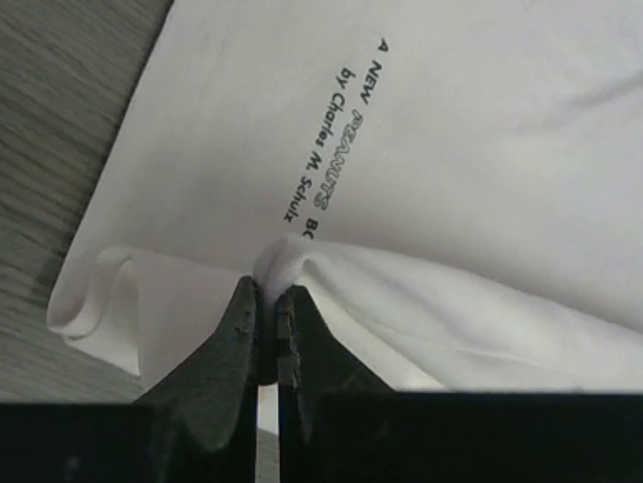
the spot at pixel (10, 277) distance from lens: 18.4 centimetres.
the spot at pixel (260, 310) distance from lens: 13.6 centimetres.
the spot at pixel (245, 22) distance from lens: 20.6 centimetres.
the spot at pixel (378, 230) distance from lens: 25.2 centimetres.
